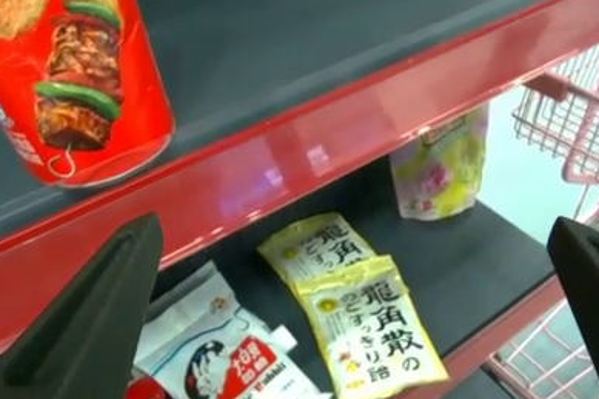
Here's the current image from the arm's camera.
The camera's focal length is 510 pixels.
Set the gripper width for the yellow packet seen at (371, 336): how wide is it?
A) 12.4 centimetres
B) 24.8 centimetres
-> A
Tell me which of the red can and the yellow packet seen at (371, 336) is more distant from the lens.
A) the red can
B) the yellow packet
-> B
